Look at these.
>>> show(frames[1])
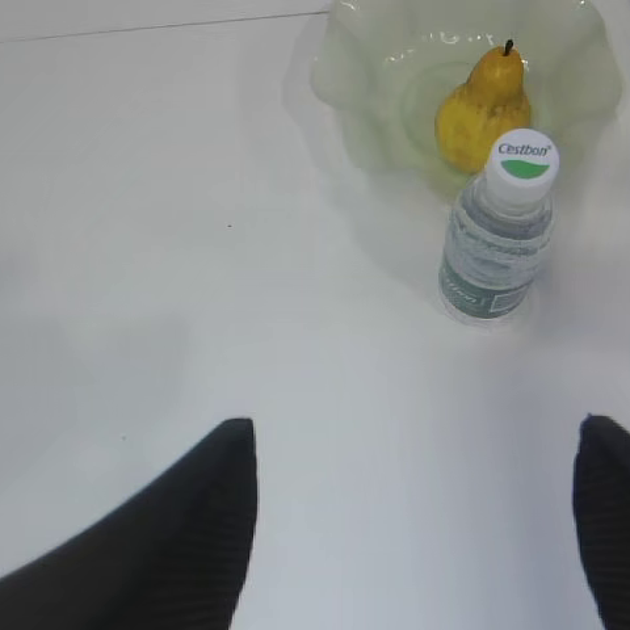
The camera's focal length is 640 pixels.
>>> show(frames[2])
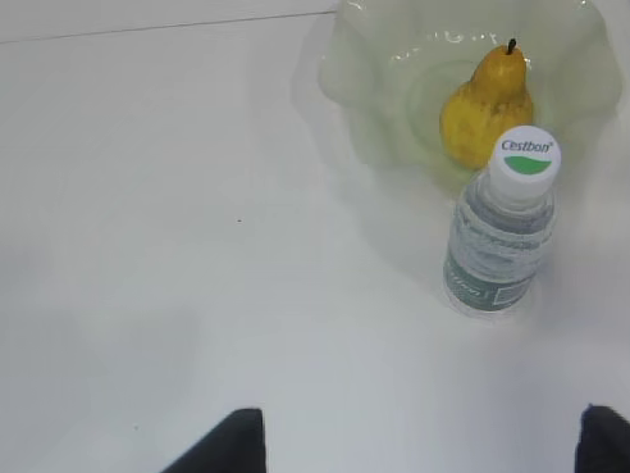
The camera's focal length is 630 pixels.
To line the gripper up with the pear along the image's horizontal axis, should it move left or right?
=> right
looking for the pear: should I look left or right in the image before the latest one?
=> right
